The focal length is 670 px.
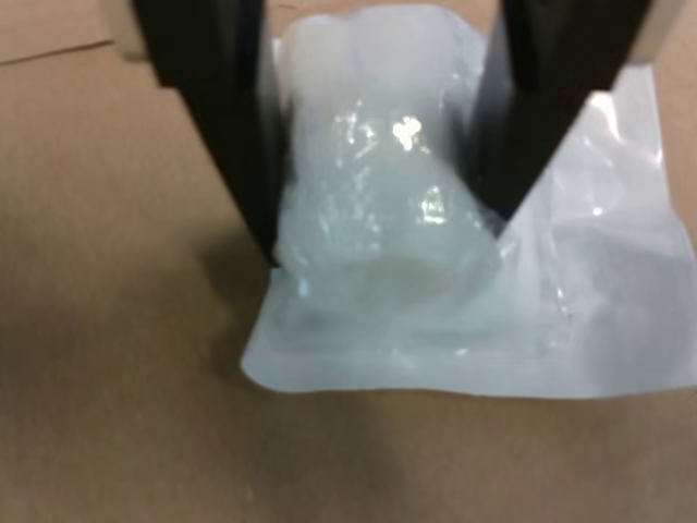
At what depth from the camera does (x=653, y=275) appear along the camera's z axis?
12.6 cm

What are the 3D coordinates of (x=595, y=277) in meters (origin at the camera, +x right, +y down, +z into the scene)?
(0.044, 0.003, 0.124)

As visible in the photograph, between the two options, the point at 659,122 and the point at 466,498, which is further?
the point at 659,122

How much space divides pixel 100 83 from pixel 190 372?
6.4cm

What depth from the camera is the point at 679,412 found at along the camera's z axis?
11.9cm

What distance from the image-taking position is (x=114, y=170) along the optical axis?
126 millimetres

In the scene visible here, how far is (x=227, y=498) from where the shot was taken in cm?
10.1

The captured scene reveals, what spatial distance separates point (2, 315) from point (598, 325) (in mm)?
101

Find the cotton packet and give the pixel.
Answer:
(436, 272)

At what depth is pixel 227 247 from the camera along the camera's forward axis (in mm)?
121

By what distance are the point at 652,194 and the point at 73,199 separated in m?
0.111

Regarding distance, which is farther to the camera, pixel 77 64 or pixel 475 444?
pixel 77 64

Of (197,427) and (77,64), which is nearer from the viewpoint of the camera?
(197,427)

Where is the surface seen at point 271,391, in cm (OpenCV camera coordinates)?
(-1.3, 2.2, 11.0)

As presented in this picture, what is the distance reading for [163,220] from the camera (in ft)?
0.401

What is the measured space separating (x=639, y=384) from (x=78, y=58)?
0.124 meters

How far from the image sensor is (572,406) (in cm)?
11.6

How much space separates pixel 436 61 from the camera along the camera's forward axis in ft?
0.352
